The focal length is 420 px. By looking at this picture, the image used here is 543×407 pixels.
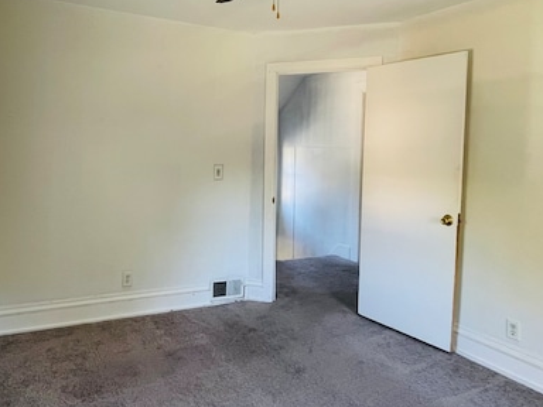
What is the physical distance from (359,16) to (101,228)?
99.1 inches

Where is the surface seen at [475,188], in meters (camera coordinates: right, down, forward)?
(1.31, -0.12, 3.02)

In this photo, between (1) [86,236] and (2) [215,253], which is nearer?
(1) [86,236]

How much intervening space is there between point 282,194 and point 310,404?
13.0 ft

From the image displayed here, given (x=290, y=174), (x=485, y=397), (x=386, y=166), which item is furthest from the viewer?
(x=290, y=174)

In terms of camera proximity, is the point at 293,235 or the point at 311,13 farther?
the point at 293,235

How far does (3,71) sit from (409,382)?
10.6 ft

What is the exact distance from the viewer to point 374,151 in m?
3.45

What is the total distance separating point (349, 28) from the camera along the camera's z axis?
343 centimetres

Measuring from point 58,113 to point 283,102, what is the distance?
3762 mm

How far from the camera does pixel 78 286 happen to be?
299cm

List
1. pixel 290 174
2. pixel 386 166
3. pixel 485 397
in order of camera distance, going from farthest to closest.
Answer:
pixel 290 174 → pixel 386 166 → pixel 485 397

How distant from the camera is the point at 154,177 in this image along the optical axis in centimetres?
320

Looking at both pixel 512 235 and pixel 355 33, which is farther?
pixel 355 33

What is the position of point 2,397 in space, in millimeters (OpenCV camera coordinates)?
(-1419, 1023, 2101)

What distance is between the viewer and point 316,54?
349 cm

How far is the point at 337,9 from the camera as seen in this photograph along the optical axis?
2.96m

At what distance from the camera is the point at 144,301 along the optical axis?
129 inches

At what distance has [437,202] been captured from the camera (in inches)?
122

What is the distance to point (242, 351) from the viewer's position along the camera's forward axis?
287 centimetres

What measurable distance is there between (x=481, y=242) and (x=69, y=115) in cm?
292

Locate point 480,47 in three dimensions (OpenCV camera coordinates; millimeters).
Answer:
(1328, -1033, 2907)

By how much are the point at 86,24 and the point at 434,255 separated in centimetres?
294
